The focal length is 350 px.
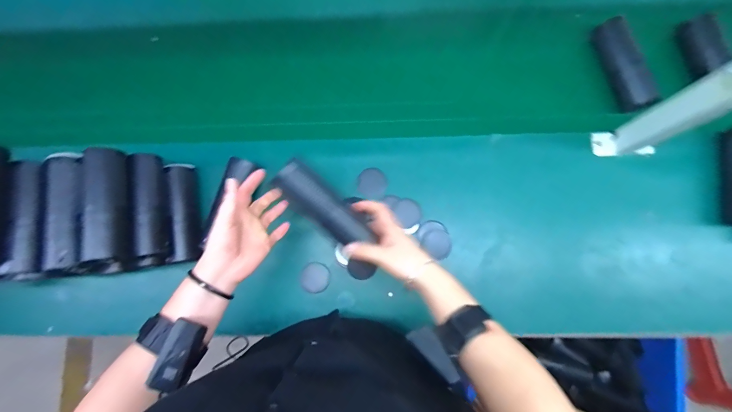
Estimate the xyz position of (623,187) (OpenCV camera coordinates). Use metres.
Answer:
(0.452, -0.033, 0.623)

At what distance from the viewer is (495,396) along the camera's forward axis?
354 mm

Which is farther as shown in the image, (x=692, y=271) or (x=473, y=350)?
(x=692, y=271)

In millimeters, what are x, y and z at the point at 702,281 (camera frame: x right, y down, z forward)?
(567, 128, 597)

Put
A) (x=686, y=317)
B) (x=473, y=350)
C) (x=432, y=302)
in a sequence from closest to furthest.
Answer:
1. (x=473, y=350)
2. (x=432, y=302)
3. (x=686, y=317)

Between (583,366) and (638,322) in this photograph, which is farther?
(583,366)

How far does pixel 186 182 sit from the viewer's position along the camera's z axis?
0.620 metres

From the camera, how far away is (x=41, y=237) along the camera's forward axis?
1.651ft

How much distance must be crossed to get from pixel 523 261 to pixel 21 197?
77.6 cm

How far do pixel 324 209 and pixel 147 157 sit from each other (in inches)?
12.50

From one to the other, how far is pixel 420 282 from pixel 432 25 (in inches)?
19.25

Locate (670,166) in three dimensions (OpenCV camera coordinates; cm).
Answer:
(53.0, -6.9, 61.8)

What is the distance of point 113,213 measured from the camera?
0.521 m

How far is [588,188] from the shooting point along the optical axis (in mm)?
621

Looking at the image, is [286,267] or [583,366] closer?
[286,267]

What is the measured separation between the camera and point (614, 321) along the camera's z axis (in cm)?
58.8

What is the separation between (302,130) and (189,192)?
234 millimetres

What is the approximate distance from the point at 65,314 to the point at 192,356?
1.455 ft

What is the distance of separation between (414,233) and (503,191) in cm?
17.9

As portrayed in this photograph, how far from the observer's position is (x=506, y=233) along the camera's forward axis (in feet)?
1.985

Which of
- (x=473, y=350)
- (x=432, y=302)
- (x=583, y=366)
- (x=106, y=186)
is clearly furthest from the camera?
(x=583, y=366)

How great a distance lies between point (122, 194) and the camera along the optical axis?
0.534 metres

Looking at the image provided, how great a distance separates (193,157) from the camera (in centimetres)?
64.4
